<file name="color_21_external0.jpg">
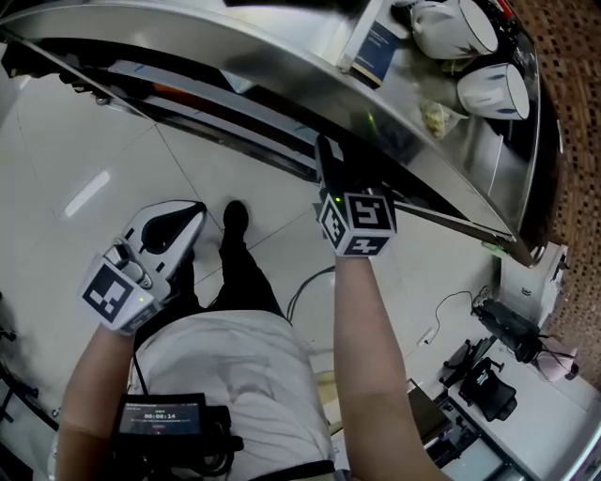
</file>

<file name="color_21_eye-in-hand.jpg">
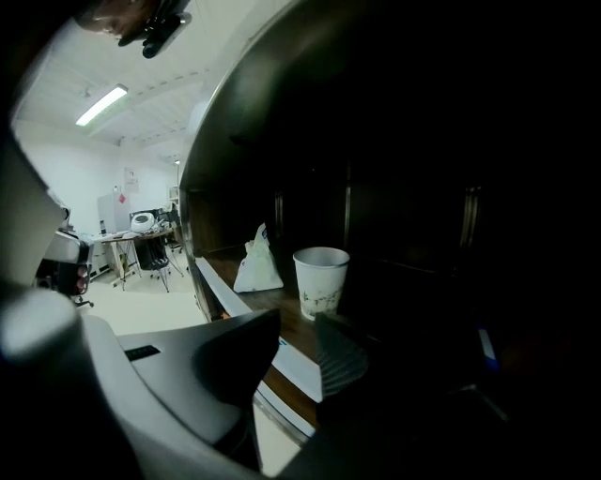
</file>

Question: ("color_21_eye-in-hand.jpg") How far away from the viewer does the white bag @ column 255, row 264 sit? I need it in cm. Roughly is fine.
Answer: 24 cm

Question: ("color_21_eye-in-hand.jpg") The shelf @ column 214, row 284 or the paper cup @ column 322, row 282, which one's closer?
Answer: The paper cup

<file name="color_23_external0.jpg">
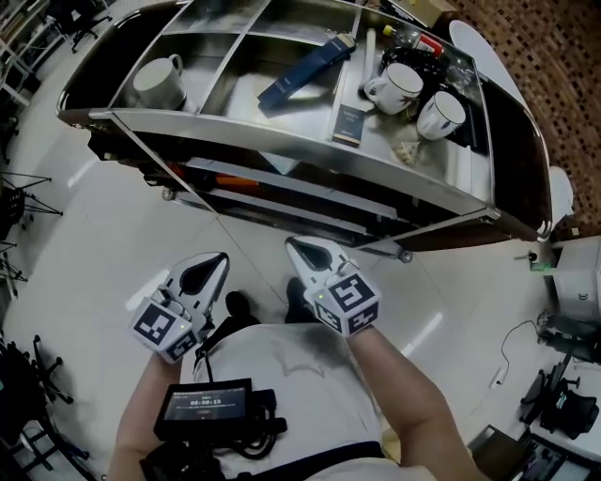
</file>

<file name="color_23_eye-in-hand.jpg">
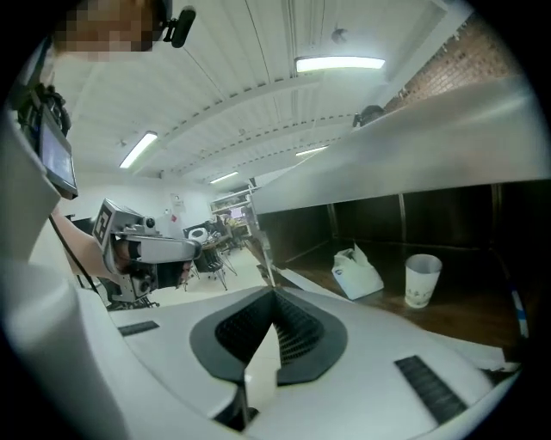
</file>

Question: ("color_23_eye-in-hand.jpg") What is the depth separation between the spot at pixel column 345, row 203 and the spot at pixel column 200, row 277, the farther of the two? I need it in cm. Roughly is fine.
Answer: 167 cm

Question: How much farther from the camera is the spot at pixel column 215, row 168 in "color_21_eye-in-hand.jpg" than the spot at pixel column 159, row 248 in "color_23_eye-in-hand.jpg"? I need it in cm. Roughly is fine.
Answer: 18 cm

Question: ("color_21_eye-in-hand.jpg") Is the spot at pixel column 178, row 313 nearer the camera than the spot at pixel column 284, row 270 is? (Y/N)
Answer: N

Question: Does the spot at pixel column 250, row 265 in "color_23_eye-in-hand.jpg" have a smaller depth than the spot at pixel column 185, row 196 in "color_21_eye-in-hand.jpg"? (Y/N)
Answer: N

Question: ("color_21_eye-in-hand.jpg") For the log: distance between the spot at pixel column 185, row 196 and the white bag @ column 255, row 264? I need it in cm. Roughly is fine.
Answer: 38 cm

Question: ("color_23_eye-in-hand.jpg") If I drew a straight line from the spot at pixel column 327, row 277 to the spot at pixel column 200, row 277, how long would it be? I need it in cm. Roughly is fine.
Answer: 273 cm

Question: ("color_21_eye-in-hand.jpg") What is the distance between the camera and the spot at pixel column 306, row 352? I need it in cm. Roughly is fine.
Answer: 13 cm

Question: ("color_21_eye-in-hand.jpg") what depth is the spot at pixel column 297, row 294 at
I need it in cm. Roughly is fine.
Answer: 23 cm

